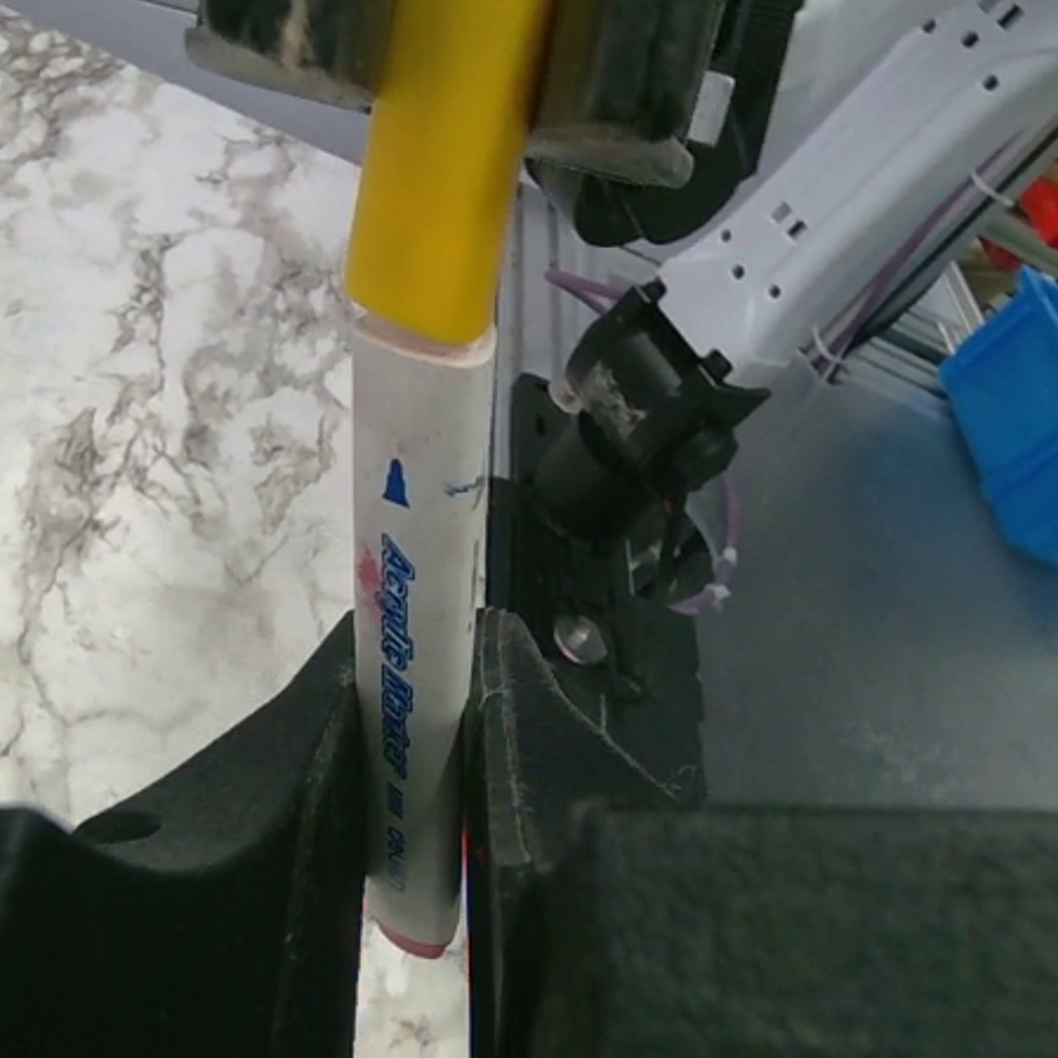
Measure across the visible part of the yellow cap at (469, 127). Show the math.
Actual size ≈ 1.1 cm
Edge pixels: (376, 110), (524, 138)
Size in the image = √((524 - 376)² + (138 - 110)²) = 151 px
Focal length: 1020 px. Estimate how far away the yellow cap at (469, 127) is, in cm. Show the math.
Depth = focal length × actual size / size in the image = 1020 × 1.1 / 151 = 7.4 cm
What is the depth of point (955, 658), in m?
0.678
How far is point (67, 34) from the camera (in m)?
0.657
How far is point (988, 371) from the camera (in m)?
0.859
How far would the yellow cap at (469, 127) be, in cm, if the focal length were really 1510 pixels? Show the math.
Depth = focal length × actual size / size in the image = 1510 × 1.1 / 151 = 11.0 cm
